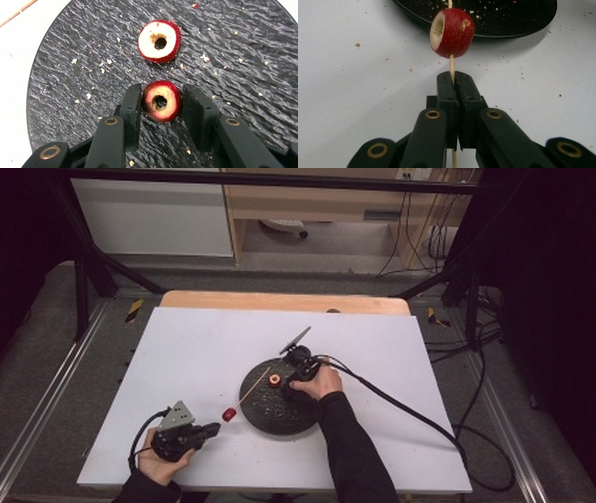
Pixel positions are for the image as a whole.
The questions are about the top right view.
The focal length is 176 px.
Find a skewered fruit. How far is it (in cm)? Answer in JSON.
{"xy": [452, 31], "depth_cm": 8.6}
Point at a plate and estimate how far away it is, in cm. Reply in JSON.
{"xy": [512, 11], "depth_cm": 20.0}
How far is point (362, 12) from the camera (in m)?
0.19
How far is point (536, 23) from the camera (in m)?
0.18
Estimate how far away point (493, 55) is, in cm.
17.4
